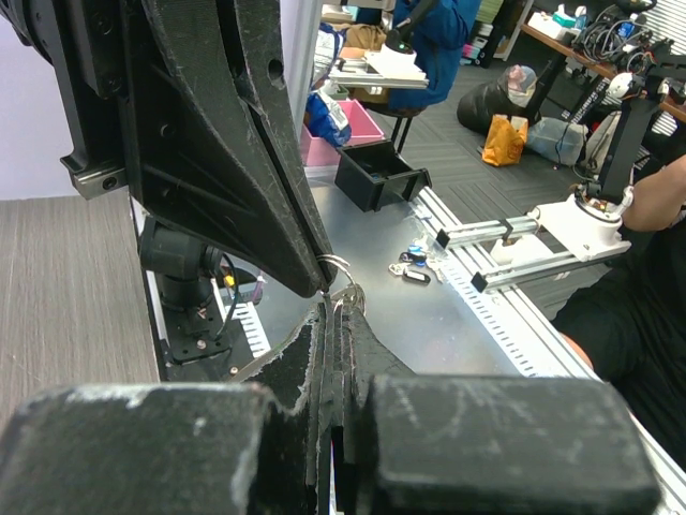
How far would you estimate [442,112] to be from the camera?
3456 millimetres

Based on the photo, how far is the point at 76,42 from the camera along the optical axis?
126mm

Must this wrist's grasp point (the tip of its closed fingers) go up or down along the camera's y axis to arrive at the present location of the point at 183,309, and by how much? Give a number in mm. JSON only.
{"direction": "down", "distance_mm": 47}

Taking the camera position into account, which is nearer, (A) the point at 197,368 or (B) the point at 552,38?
(A) the point at 197,368

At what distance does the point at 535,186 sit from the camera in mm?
2868

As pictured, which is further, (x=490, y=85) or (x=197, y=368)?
(x=490, y=85)

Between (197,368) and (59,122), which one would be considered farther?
(59,122)

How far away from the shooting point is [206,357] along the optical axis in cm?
52.0

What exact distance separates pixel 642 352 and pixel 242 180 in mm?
911

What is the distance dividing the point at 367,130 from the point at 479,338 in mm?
508

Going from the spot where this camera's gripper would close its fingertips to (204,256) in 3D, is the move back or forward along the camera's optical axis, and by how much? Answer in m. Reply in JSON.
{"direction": "forward", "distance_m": 0.334}

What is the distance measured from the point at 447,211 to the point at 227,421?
884mm

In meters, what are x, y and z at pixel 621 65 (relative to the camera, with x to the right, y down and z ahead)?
(1.486, -1.039, 2.231)

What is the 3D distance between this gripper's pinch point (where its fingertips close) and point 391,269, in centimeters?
56.8

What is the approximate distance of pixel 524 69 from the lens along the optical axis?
9.774 ft

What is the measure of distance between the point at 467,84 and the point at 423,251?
12.432ft

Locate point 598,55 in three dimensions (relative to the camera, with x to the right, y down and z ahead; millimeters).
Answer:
(1436, -1153, 2345)

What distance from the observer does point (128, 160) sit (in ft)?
0.523

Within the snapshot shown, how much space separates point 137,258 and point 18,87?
281 mm

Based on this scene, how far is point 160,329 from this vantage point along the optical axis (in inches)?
21.05

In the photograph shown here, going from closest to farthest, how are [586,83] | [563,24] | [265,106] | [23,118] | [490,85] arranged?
[265,106], [23,118], [563,24], [490,85], [586,83]

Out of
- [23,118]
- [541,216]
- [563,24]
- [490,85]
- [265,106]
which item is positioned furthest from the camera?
[490,85]

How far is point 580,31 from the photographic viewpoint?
244.5 centimetres

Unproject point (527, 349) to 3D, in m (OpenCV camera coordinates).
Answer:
(0.286, 0.139, 0.651)

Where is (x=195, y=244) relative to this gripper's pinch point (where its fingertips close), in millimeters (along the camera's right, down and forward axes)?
(-162, -36, 317)

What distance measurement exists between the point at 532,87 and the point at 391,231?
274.9 centimetres

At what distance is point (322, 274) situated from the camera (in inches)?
6.38
